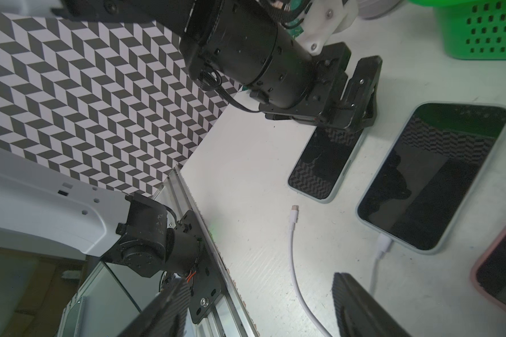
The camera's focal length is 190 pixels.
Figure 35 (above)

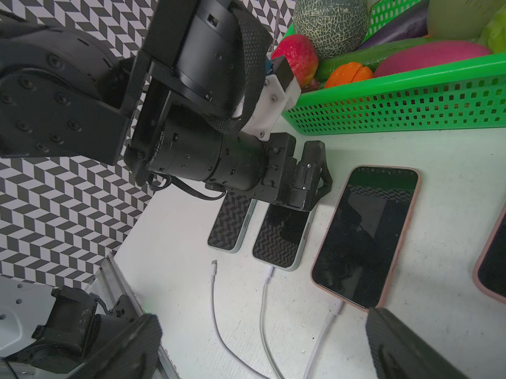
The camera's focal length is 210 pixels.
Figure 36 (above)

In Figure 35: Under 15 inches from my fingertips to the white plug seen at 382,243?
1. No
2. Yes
2
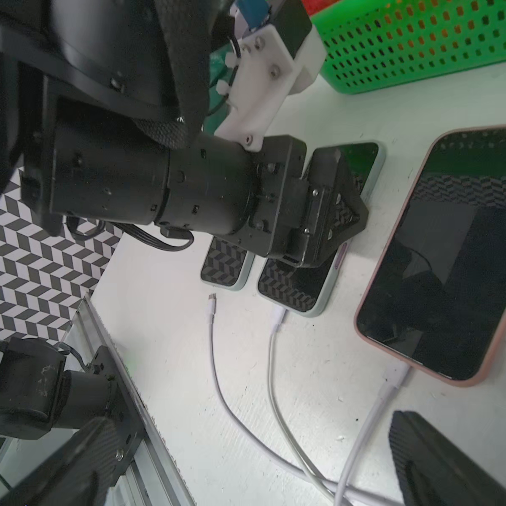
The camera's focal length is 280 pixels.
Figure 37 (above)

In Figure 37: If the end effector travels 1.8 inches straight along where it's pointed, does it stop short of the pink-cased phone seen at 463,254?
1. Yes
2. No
1
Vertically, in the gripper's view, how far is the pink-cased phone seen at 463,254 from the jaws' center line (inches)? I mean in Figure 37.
Up 0.6 inches
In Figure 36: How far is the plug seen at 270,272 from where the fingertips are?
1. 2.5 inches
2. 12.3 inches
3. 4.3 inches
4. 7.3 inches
4
